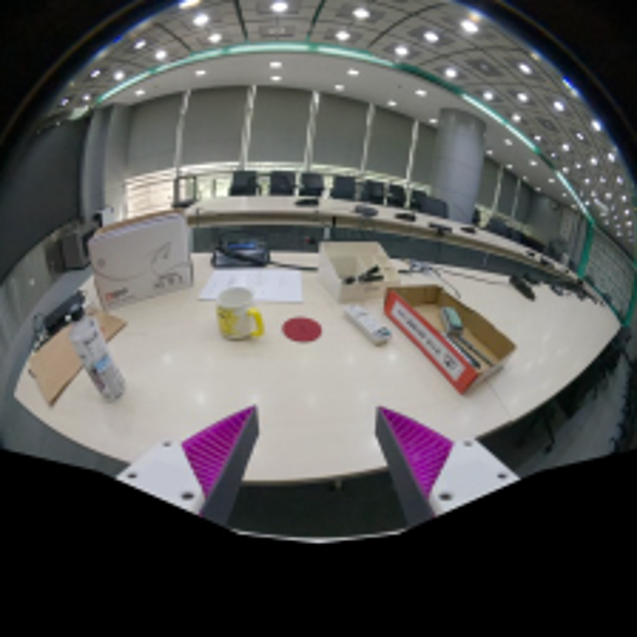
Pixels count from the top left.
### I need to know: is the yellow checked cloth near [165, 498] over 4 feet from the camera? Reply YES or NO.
No yellow checked cloth in view, so I can't say.

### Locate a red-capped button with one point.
No red-capped button in view, so I can't say.

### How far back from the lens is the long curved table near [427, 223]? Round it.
7 feet

